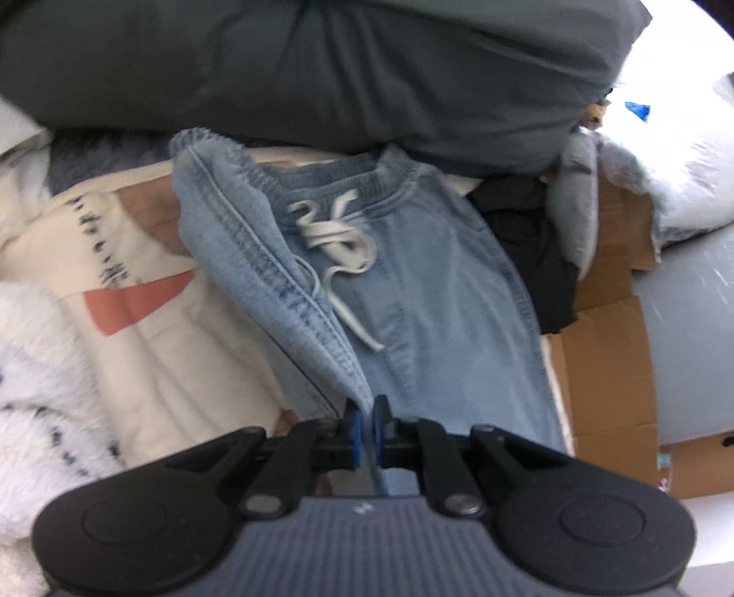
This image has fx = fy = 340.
Give me the range from the camera to the dark grey pillow seen at (321, 69). 26.2 cm.
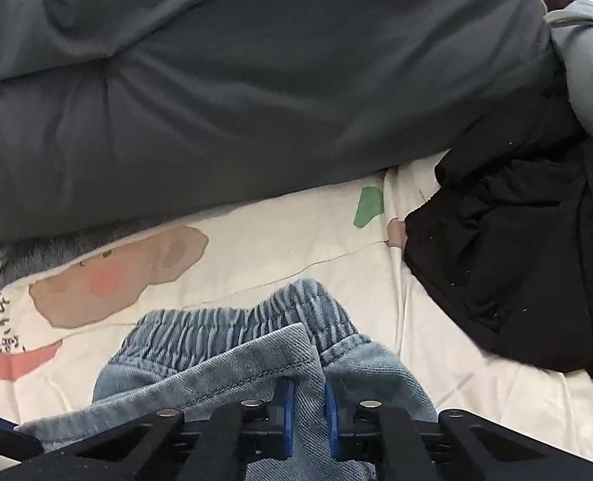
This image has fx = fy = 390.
Give me the range from the camera to the point at (547, 114). 29.9 cm.
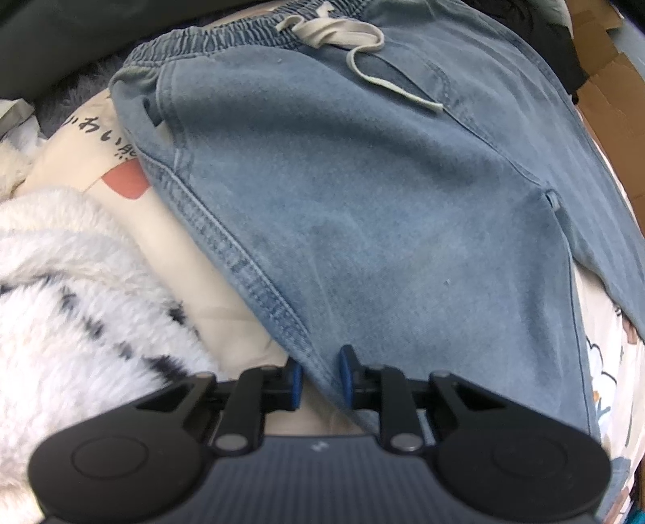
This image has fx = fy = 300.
Give me the range from the camera to the cream sheet seen at (193, 258). 16.8 cm.
